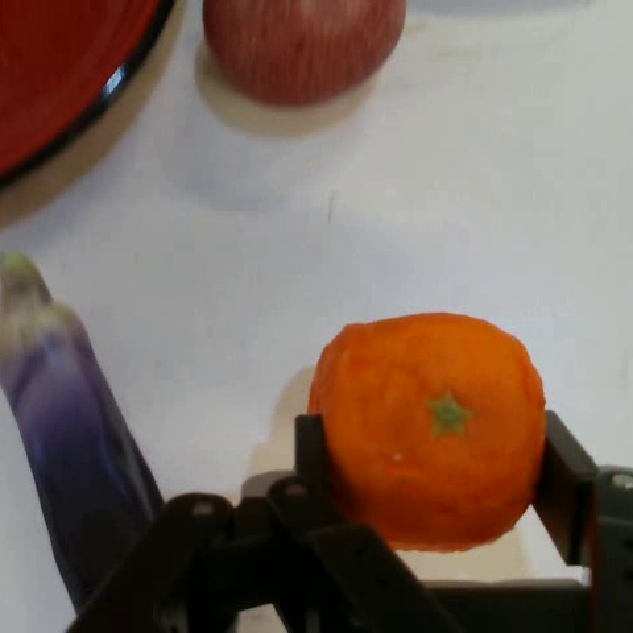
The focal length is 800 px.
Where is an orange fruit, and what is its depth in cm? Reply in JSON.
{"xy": [430, 401], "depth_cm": 15.5}
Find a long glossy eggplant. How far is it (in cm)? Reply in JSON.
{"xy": [96, 487], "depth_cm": 21.6}
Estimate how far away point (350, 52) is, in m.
0.253
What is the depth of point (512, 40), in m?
0.292
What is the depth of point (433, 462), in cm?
15.1
